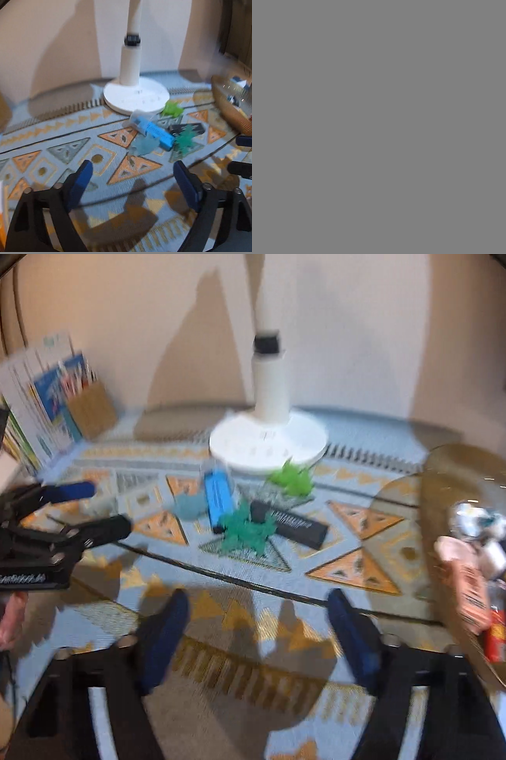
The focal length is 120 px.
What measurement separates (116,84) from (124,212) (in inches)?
10.72

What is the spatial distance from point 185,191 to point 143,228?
3.31 inches

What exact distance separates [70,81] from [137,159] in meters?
0.281

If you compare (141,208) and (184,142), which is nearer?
(141,208)

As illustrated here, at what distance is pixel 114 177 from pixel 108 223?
2.64 inches

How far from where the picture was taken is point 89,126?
0.712 feet

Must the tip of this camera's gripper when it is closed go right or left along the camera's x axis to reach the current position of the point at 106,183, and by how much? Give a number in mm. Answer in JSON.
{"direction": "left", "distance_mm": 34}

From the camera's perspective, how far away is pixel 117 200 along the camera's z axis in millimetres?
133

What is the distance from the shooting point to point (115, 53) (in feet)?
0.923

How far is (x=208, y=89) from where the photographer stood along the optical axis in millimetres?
357

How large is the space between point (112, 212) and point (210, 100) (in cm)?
39.1

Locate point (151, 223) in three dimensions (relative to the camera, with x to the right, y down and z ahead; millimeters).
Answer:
(30, 123, 110)

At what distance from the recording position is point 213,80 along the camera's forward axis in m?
0.250

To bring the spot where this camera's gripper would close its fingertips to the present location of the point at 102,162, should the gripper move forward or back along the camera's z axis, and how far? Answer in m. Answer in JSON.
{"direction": "forward", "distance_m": 0.041}

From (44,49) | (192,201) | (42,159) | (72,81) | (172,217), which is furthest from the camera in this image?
(72,81)

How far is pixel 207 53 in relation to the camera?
0.333m

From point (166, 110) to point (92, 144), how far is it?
0.520 feet

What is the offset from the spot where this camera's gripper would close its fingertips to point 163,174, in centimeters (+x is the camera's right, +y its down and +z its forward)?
(4.8, 3.3, 2.8)

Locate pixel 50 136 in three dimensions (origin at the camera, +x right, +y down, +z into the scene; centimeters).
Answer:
(-14.6, 1.8, 19.7)

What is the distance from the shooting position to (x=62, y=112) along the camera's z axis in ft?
0.791

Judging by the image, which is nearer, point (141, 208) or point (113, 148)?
point (141, 208)

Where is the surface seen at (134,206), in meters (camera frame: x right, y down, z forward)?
(0.010, 0.103, 0.127)

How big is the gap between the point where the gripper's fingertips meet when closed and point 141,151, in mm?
51

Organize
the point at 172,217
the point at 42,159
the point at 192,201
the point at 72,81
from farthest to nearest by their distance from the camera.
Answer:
the point at 72,81 → the point at 42,159 → the point at 172,217 → the point at 192,201

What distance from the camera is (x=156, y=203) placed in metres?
0.129

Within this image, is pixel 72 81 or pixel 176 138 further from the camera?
pixel 72 81

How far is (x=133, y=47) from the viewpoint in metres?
0.214
